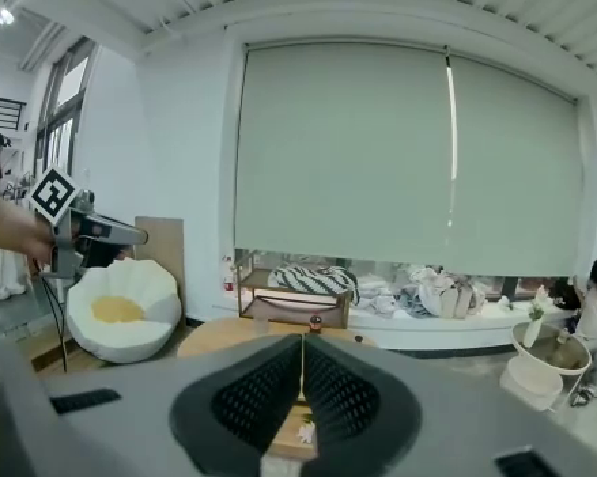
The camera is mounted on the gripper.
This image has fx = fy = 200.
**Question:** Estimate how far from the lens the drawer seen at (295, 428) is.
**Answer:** Its depth is about 0.63 m.

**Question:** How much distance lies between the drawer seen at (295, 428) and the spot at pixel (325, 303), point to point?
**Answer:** Looks like 0.91 m.

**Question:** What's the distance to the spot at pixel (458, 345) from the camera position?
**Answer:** Approximately 1.28 m.

